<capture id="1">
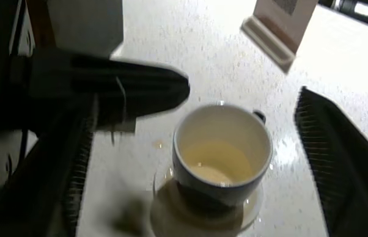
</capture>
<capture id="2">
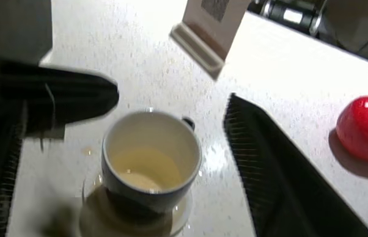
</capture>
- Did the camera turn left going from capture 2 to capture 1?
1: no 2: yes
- 2
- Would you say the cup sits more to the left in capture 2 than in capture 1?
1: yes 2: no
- 1
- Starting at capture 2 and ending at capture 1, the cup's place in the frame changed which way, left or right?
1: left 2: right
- 2
